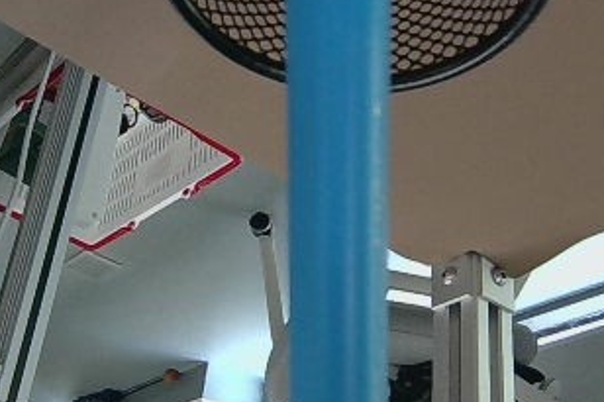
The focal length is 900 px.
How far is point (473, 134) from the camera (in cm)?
39.9
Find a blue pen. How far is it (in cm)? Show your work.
Location: (336, 283)
Opposite edges: (291, 316), (387, 316)
Apparent size = 387 - 291 = 96 px
Real size ≈ 1.2 cm
Distance from the camera = focal length × real size / apparent size = 900 × 1.2 / 96 = 11.2 cm
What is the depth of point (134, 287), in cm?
259.4
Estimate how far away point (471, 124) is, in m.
0.39
